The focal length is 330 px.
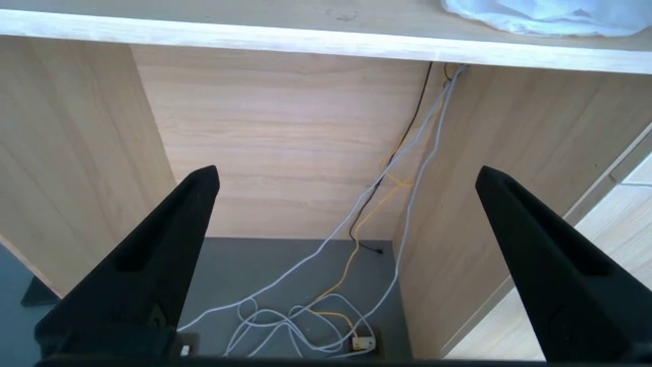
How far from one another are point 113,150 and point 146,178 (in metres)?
0.154

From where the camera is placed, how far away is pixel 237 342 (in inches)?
40.40

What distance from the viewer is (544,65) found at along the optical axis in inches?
10.91

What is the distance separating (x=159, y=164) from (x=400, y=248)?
0.787 m

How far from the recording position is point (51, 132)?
54.0cm

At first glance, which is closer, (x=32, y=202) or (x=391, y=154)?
(x=32, y=202)

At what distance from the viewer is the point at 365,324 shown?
107.1 cm

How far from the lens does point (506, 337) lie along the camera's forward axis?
2.423 feet

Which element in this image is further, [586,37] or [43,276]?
[43,276]

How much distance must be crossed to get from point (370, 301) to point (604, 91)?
2.856ft

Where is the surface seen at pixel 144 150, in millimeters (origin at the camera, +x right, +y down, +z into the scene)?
(-441, -103, 832)

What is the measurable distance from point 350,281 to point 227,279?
1.350 feet

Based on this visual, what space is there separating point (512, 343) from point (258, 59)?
85.7cm

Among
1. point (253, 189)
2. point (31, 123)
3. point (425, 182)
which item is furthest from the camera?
point (253, 189)

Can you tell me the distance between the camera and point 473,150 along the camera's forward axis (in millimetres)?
713

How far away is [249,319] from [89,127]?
27.64 inches

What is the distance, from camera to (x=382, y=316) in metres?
1.093

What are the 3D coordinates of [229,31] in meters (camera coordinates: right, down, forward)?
(-0.071, -0.121, 0.254)

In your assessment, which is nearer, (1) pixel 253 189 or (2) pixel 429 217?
(2) pixel 429 217

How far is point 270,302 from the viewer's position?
110.1 cm

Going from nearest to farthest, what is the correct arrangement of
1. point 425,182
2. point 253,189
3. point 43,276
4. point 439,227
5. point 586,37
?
1. point 586,37
2. point 43,276
3. point 439,227
4. point 425,182
5. point 253,189

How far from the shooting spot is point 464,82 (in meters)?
0.756

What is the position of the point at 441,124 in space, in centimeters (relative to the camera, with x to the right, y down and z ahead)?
(29.3, -16.9, 85.5)
